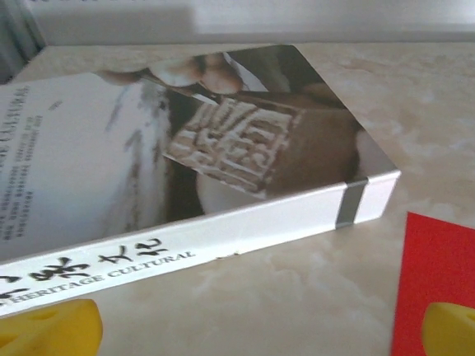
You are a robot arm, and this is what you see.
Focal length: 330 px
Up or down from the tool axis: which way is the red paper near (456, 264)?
down

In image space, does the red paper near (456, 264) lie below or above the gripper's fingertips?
above

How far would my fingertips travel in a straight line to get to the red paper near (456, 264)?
approximately 14.1 centimeters

